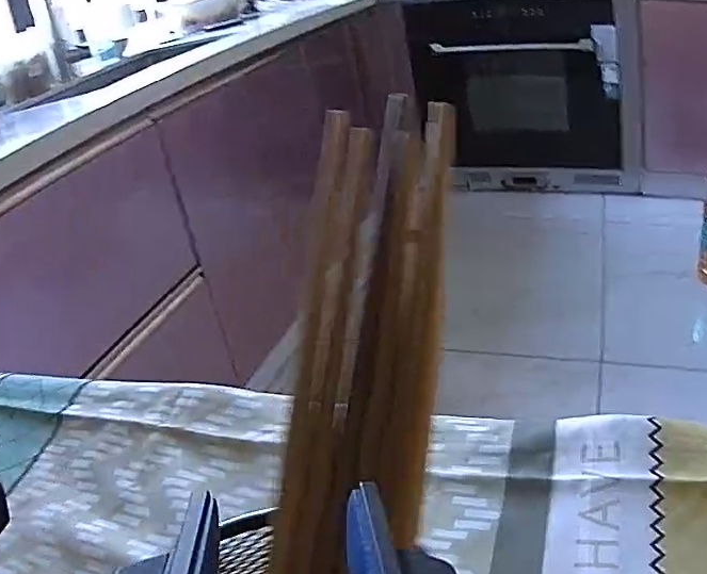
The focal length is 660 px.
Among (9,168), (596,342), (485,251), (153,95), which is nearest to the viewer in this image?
(9,168)

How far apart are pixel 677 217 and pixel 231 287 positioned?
5.066ft

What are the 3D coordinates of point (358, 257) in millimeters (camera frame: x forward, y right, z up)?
(159, 1, 7)

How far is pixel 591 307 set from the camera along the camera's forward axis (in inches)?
66.37

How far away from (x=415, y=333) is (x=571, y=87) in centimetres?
222.9

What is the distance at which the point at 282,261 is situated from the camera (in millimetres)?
1616

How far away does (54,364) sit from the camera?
35.18 inches

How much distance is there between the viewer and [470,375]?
1.526 m

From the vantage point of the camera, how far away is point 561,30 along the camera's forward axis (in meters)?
2.029

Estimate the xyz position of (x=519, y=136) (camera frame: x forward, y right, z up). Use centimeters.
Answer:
(229.0, 60.8, 54.8)

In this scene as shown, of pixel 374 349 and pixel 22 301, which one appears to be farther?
pixel 22 301

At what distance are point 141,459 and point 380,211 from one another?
242mm

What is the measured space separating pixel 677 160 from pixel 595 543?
221.4 centimetres

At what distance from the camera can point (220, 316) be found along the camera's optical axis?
4.361 ft

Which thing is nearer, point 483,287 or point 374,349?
point 374,349

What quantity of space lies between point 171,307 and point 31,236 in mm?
354

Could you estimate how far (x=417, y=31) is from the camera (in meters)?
2.212

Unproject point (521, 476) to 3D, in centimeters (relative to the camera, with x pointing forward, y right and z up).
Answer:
(29.1, 8.0, -8.7)

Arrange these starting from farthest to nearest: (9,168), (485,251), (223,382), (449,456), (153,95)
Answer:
1. (485,251)
2. (223,382)
3. (153,95)
4. (9,168)
5. (449,456)

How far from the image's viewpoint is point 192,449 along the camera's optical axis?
0.337 m

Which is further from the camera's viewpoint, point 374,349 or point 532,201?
point 532,201

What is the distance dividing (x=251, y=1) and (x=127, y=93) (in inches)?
56.62

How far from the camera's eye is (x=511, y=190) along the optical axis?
2407 mm
